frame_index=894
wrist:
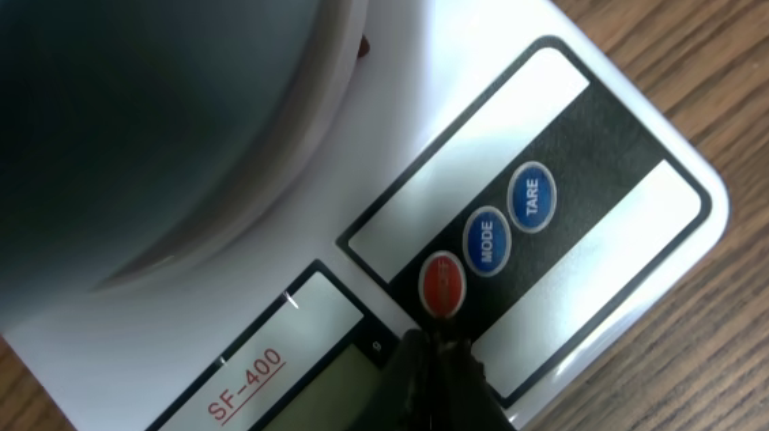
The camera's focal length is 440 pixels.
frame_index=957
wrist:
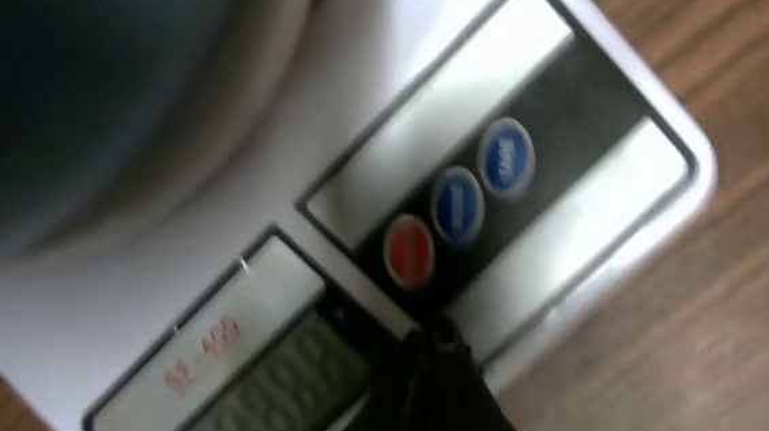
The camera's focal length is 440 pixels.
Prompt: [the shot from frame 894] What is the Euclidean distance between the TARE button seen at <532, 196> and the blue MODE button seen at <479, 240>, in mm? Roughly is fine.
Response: Measured point to point, the TARE button seen at <532, 196> and the blue MODE button seen at <479, 240> are 16 mm apart.

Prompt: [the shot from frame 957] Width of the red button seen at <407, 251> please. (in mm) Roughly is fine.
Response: The red button seen at <407, 251> has a width of 11 mm.

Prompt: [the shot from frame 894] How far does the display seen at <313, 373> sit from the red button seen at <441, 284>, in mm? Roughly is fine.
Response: Taking depth into account, the red button seen at <441, 284> and the display seen at <313, 373> are 37 mm apart.

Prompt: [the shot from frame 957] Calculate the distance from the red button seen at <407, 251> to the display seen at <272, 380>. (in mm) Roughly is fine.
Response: Going straight from the red button seen at <407, 251> to the display seen at <272, 380> covers 44 mm.

